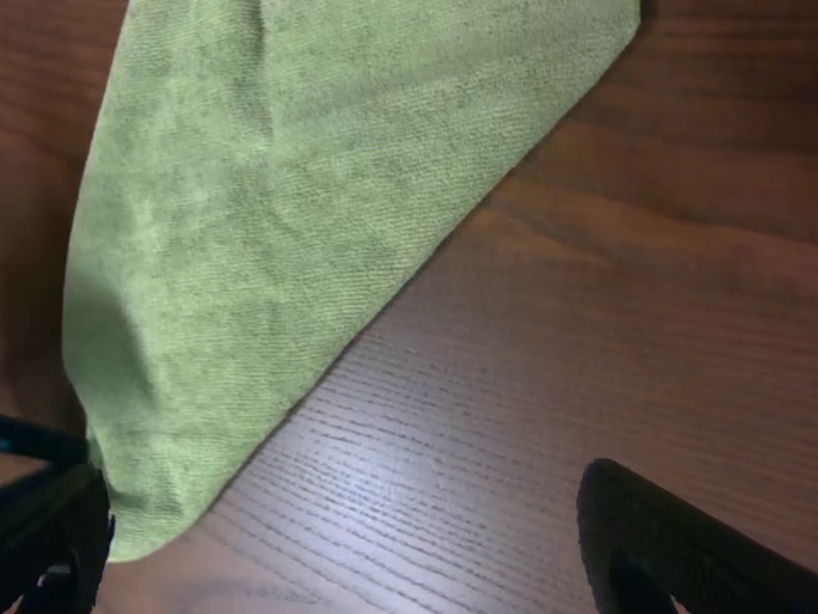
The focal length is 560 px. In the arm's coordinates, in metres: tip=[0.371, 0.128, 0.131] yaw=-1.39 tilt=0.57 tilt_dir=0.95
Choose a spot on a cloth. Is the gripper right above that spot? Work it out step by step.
Cloth: pixel (307, 205)
Going straight down, the gripper lands at: (480, 382)
Error right in the image ≈ -0.079 m
Error up in the image ≈ 0.075 m
Image right, in the arm's axes = (cos(yaw), sin(yaw)) = (cos(-1.39), sin(-1.39)) = (0.180, -0.984)
Image up, in the arm's axes = (-sin(yaw), cos(yaw)) = (0.984, 0.180)
Move = error right * image right + error up * image up = -0.079 * (0.180, -0.984) + 0.075 * (0.984, 0.180) = (0.060, 0.091) m
New position = tip + move = (0.371, 0.128) + (0.060, 0.091) = (0.431, 0.219) m
Length of the move = sqrt(0.060^2 + 0.091^2) = 0.109 m
Lined up (within 0.02 m)? 0.109 >= 0.02, so no
